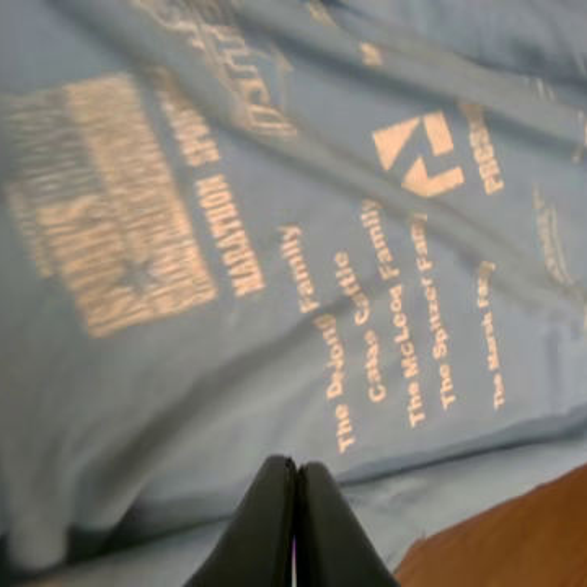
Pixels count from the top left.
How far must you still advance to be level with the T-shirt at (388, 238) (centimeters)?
About 15.6cm
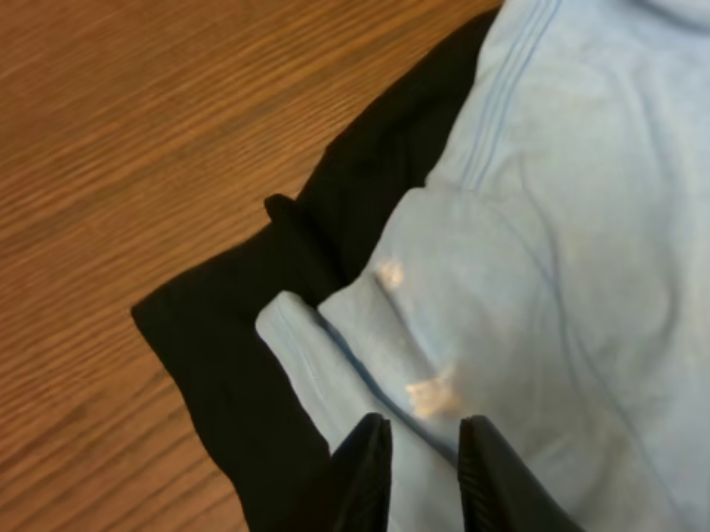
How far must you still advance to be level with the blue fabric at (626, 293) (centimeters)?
About 9.6cm
